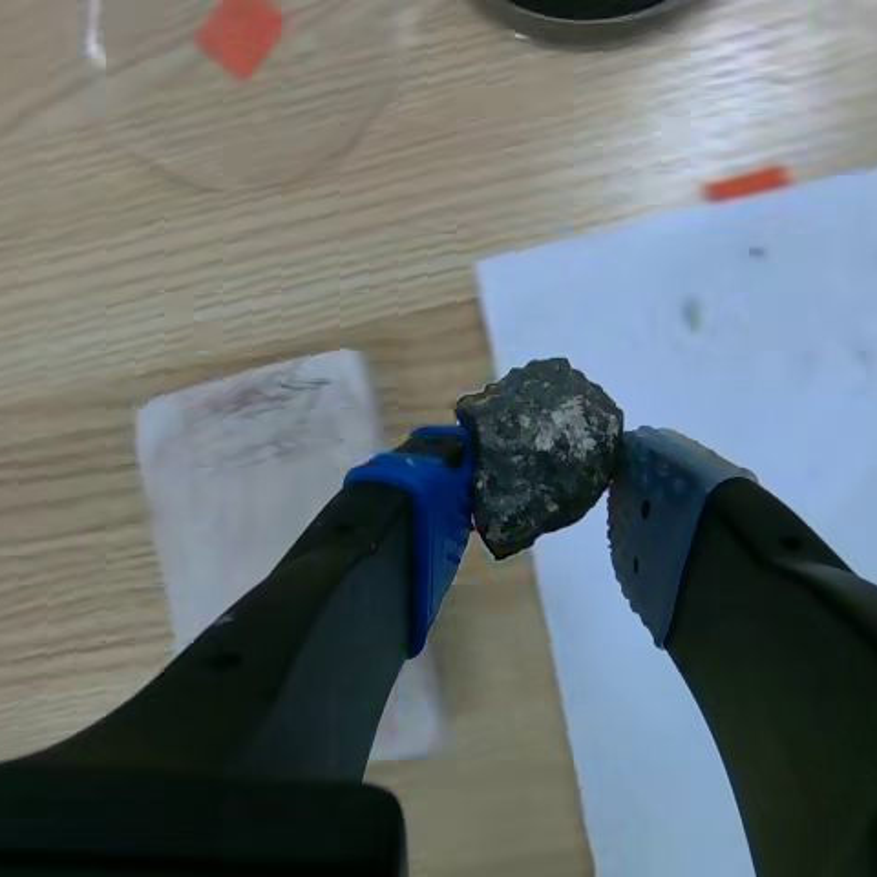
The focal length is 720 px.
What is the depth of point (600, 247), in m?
0.18
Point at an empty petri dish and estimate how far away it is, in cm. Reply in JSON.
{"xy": [247, 94], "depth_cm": 19.1}
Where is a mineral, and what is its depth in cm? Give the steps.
Location: (543, 448)
Endpoints: (472, 484), (617, 406)
Span in pixels = sqrt((617 - 472)^2 + (484 - 406)^2) = 165 px
Physical span ≈ 2.8 cm
Depth = focal length * physical span / span in pixels = 720 * 2.8 / 165 = 12.2 cm
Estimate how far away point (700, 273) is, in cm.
17.6
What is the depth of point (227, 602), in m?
0.17
